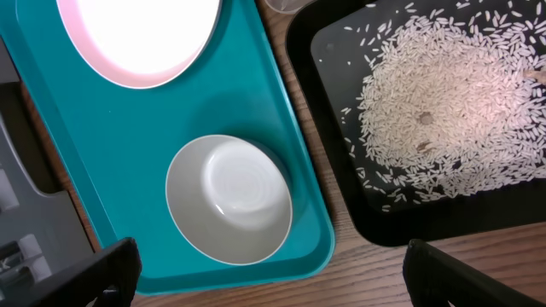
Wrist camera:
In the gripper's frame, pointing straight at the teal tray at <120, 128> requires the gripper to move down.
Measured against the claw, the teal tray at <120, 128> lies left.
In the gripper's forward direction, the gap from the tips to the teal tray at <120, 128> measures 22.8 centimetres.
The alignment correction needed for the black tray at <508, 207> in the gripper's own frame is 17.0 centimetres to the right and 4.6 centimetres down.
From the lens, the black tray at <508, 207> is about 19.6 centimetres away.
